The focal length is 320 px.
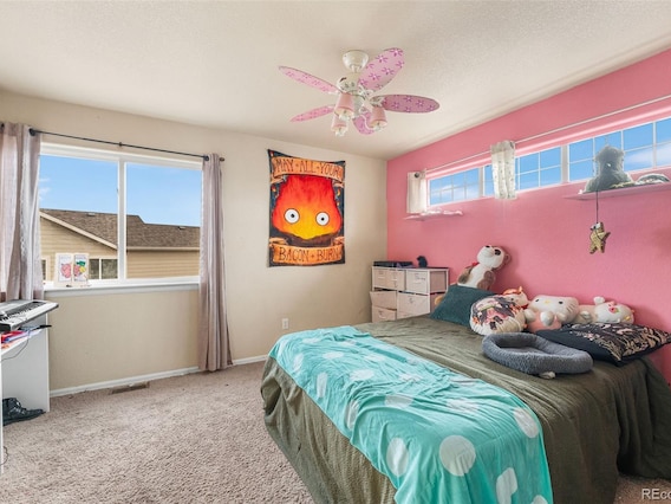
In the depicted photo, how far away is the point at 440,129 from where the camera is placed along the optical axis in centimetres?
334

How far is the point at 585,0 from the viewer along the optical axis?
63.9 inches

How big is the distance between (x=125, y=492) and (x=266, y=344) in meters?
2.05

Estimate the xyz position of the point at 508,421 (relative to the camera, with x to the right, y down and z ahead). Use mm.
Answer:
(643, 629, 1177)

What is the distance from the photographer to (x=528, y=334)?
2.08 m

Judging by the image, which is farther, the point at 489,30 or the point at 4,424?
the point at 4,424

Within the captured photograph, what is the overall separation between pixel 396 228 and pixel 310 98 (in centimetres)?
217

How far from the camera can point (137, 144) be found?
3.07 meters

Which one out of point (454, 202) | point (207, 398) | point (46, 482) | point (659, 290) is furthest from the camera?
point (454, 202)

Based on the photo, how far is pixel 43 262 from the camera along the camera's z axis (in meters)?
2.83

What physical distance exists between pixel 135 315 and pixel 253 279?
3.79ft

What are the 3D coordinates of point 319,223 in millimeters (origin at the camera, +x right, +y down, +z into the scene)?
(-193, -359, 3980)

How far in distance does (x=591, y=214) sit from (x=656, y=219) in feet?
1.18

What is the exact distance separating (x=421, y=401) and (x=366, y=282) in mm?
3044

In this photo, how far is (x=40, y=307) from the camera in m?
2.28

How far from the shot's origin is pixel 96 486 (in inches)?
66.4

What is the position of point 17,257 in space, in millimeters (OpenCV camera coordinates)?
(-2488, 42, 2548)

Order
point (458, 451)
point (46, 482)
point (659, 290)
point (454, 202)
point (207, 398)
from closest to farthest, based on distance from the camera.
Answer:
point (458, 451) → point (46, 482) → point (659, 290) → point (207, 398) → point (454, 202)

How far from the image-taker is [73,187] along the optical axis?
9.78ft

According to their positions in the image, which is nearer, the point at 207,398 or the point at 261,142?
the point at 207,398

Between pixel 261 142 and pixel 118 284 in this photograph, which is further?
pixel 261 142

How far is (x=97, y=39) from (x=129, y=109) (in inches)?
41.8

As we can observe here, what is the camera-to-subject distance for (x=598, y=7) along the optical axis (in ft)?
5.46
